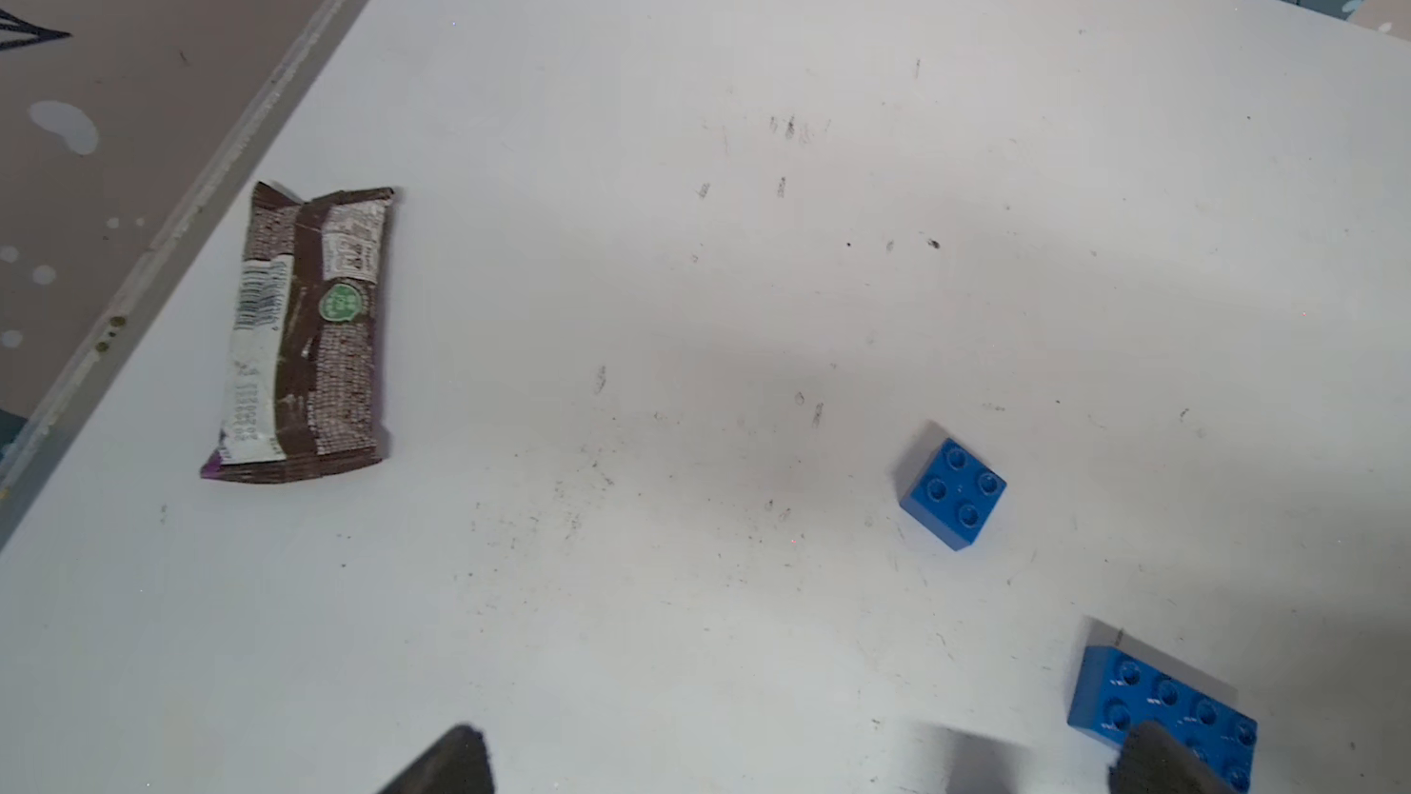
Measured from the camera's view, what's the offset of the brown snack wrapper at (299, 429) from the small blue lego brick at (952, 496) in left/right, up/down and forward/back? I need it in inches.
10.3 to the left, 1.1 up and 0.7 back
Is the small blue lego brick at (952, 496) too wide for the fingers, given they open to 0.53 inches? Write 1 for yes and 0 for no.
1
With respect to the brown snack wrapper, is the blue cube brick at (1123, 691) on the right or the left as seen in the photo?
right
To reach the small blue lego brick at (952, 496), which vertical direction in the picture must the blue cube brick at (1123, 691) travel?
up
